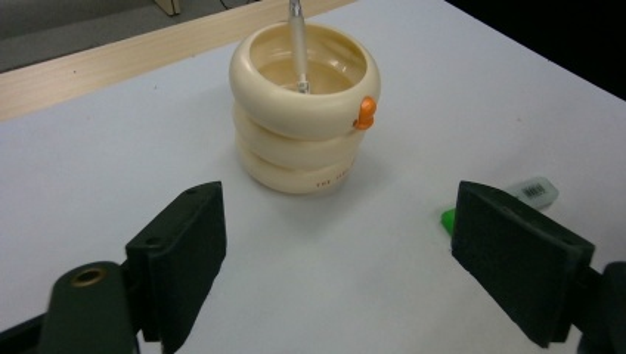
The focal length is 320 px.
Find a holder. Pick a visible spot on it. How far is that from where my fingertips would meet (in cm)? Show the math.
Where the fingertips would meet: pixel (340, 198), depth ≈ 11.4 cm
Holder: pixel (304, 126), depth ≈ 19.2 cm
Forward = object depth - fingertip depth = 19.2 - 11.4 = 7.8 cm
Right of the fingertips ≈ -1.4 cm
Down from the fingertips ≈ -3.8 cm
Straight-line distance = sqrt(forward^2 + right^2 + down^2) = sqrt(7.8^2 + (-1.4)^2 + (-3.8)^2) = 8.8 cm
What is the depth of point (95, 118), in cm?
28.2
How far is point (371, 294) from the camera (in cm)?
22.4
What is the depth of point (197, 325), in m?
0.199
